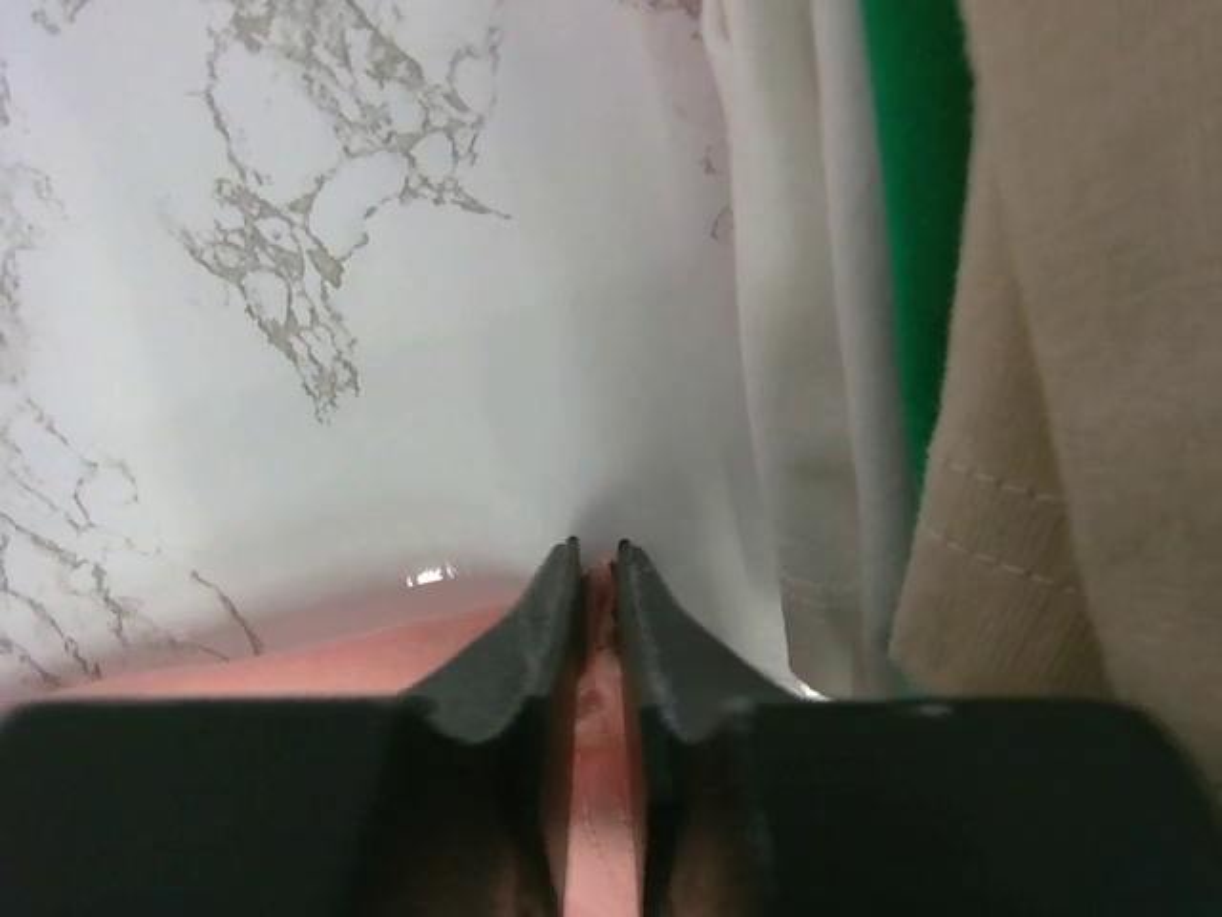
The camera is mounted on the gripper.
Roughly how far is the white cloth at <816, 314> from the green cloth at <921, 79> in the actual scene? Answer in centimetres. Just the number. 3.2
